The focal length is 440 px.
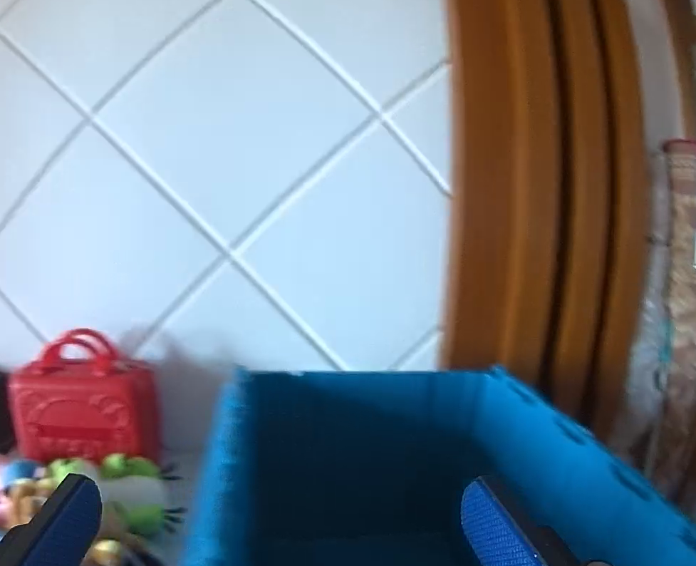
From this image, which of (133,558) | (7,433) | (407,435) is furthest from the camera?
(7,433)

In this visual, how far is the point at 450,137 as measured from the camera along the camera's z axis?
0.883 meters

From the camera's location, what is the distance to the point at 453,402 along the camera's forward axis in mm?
634

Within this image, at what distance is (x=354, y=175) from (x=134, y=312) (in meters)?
0.519

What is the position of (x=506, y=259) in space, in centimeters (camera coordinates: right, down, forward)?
(30.9, -5.2, 82.0)

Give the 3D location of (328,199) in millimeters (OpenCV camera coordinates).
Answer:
(-36, -165, 854)

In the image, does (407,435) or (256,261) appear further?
(256,261)

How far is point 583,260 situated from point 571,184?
153 mm

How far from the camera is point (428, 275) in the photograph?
0.912 metres

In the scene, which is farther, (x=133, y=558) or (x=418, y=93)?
(x=418, y=93)

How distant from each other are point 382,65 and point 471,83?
7.50 inches

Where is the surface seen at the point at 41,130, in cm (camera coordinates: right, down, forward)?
(-61.3, -34.8, 71.5)

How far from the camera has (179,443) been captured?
858 millimetres

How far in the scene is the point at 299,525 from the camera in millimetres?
596

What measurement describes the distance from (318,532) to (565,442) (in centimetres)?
40.1

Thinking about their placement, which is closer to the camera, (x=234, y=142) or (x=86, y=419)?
(x=86, y=419)

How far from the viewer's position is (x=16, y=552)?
2.21 inches

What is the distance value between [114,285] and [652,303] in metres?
1.217

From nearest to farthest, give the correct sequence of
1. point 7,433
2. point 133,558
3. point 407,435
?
point 133,558
point 407,435
point 7,433

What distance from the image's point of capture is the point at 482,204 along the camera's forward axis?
79.6 centimetres

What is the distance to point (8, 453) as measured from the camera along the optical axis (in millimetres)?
716

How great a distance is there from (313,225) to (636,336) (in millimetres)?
789

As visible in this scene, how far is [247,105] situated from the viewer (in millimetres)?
799
